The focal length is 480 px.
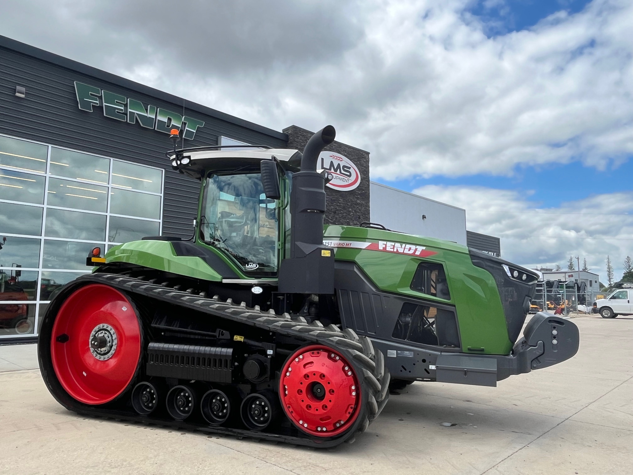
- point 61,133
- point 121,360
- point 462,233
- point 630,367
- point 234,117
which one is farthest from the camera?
point 462,233

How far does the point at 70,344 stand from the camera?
214 inches

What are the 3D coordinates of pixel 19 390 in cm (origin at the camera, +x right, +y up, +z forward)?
(-383, -198, 625)

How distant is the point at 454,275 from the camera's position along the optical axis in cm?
468

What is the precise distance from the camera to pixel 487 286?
4.67 metres

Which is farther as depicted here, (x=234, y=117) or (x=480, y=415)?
(x=234, y=117)

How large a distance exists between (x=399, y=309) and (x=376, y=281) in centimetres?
36

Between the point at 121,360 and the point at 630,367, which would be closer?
the point at 121,360

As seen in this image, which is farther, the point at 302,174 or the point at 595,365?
the point at 595,365

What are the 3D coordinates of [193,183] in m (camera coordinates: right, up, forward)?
(-3.73, 1.64, 14.68)

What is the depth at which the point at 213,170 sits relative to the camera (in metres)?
5.29

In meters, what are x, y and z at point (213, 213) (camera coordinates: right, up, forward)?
(-1.11, 0.26, 5.21)

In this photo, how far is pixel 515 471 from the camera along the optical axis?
11.8 feet

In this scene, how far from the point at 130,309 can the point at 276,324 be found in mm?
1864

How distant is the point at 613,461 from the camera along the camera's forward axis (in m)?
3.94

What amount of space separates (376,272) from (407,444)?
1.60 m

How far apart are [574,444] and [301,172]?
351 cm

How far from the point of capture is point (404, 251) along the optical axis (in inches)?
191

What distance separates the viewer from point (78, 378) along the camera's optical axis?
17.4ft

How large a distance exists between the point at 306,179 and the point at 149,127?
1023cm

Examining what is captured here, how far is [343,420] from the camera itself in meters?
3.95

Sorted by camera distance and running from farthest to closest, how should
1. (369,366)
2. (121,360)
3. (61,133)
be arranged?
(61,133)
(121,360)
(369,366)

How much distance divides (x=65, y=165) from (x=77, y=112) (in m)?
1.36
